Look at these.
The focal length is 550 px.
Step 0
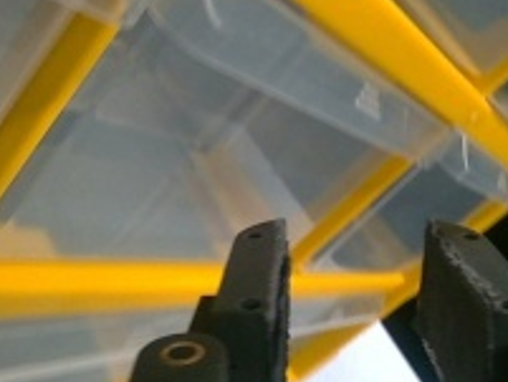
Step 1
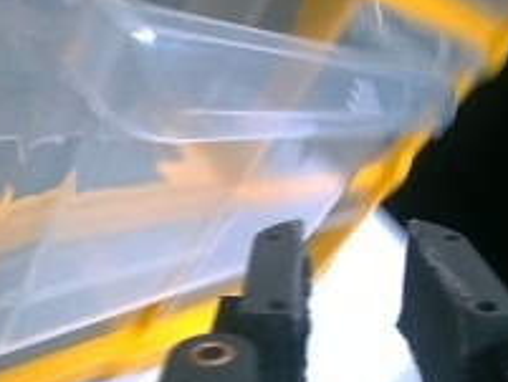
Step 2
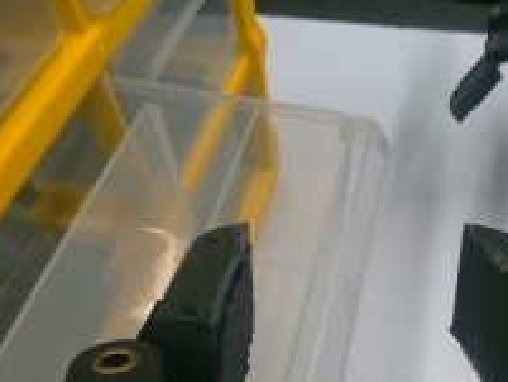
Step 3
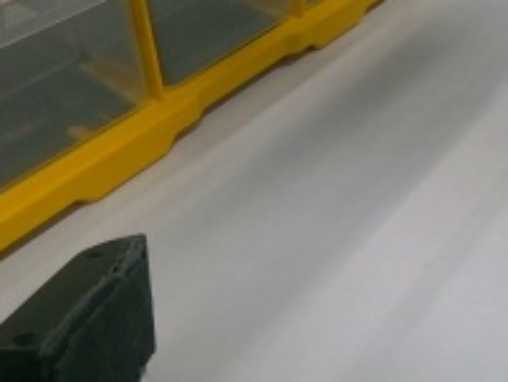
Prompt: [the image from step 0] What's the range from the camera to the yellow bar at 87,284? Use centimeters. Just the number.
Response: 14.4

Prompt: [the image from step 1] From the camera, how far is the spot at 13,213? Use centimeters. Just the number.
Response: 15.0

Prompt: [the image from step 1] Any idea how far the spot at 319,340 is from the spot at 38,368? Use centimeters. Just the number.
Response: 18.8

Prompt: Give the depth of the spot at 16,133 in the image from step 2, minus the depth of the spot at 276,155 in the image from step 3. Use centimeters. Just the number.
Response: -15.6

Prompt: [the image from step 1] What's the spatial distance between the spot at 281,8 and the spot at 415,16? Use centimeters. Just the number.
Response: 5.9

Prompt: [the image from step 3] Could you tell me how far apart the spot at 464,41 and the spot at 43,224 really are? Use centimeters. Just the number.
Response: 30.1

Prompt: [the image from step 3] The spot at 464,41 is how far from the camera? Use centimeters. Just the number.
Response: 38.8

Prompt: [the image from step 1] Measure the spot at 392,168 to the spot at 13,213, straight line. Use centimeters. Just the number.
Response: 20.2

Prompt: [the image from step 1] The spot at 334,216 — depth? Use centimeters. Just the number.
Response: 29.4

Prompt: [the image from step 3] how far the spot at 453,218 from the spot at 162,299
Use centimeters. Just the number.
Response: 14.8

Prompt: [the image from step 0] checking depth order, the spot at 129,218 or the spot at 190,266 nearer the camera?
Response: spot at 129,218

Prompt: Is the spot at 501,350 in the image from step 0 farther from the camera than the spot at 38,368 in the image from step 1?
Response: nope

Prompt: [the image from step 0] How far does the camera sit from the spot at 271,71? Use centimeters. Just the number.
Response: 10.6

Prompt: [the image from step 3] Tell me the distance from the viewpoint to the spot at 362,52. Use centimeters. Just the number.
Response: 38.4

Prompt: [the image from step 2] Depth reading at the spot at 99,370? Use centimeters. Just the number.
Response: 6.7

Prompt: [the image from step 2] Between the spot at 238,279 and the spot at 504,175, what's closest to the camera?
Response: spot at 238,279

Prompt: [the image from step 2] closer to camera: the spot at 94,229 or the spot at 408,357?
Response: spot at 94,229

